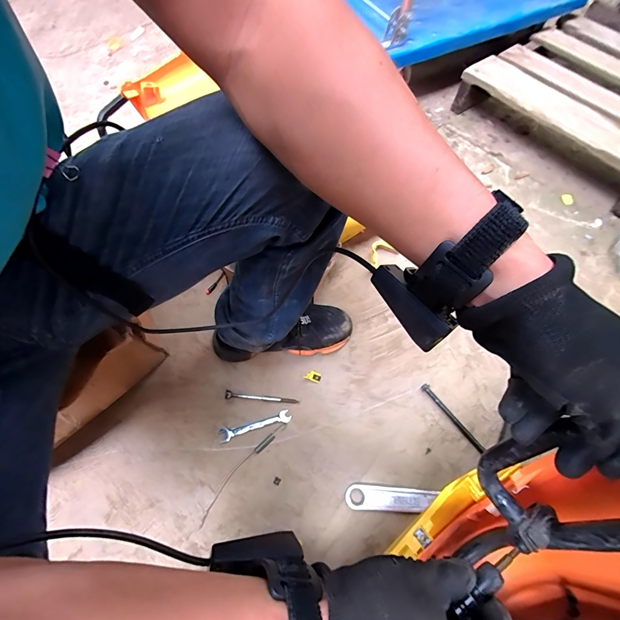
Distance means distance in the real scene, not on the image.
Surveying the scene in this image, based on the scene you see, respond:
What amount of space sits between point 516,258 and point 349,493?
0.51 meters

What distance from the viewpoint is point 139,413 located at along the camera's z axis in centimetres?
59.4

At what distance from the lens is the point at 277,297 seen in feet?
1.46

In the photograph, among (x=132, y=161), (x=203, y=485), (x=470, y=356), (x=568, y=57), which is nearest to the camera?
(x=132, y=161)

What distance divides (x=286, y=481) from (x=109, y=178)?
51.4cm

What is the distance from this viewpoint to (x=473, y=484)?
338 millimetres

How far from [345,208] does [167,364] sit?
0.55 metres

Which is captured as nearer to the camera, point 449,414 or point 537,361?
point 537,361

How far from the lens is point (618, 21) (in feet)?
3.60

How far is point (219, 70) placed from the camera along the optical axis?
197mm

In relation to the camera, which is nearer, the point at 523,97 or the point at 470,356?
the point at 470,356

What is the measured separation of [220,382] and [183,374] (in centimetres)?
7.5

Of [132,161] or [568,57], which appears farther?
[568,57]

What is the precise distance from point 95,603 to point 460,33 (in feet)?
4.36

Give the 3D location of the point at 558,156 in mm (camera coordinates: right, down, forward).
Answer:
(754, -466, 969)

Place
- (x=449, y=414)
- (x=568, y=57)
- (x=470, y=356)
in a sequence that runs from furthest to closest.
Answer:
(x=568, y=57) → (x=470, y=356) → (x=449, y=414)

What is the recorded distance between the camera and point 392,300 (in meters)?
0.24

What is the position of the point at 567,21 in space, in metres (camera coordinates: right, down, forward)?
(0.846, -0.948, 1.051)

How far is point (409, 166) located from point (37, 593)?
272mm

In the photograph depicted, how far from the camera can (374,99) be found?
0.17 meters

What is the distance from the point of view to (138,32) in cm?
114.6

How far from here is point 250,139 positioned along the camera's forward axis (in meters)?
0.25

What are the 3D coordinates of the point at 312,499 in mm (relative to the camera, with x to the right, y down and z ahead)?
(5, 321, 541)
